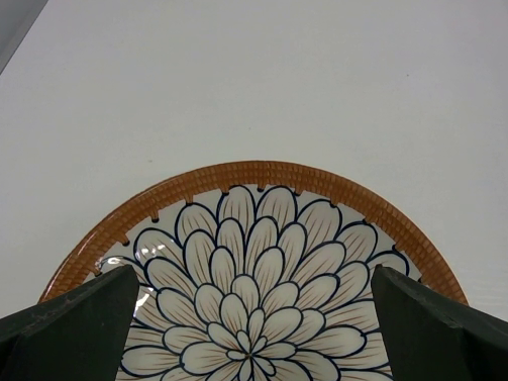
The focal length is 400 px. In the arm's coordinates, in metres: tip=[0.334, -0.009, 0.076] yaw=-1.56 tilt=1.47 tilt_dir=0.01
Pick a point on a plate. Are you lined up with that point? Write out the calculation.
Plate: at (256, 365)
Going straight down, the gripper lands at: (262, 336)
Error right in the picture: about -0.004 m
Error up in the picture: about -0.014 m
Picture right, in the arm's axes = (cos(yaw), sin(yaw)) = (cos(-1.56), sin(-1.56)) = (0.011, -1.000)
Picture up, in the arm's axes = (-sin(yaw), cos(yaw)) = (1.000, 0.011)
Move = error right * picture right + error up * picture up = -0.004 * (0.011, -1.000) + (-0.014) * (1.000, 0.011) = (-0.014, 0.004) m
Goal = tip + move = (0.334, -0.009) + (-0.014, 0.004) = (0.320, -0.005) m
Distance to move = sqrt((-0.014)^2 + 0.004^2) = 0.015 m
Lined up (within 0.02 m)? 0.015 < 0.02, so yes
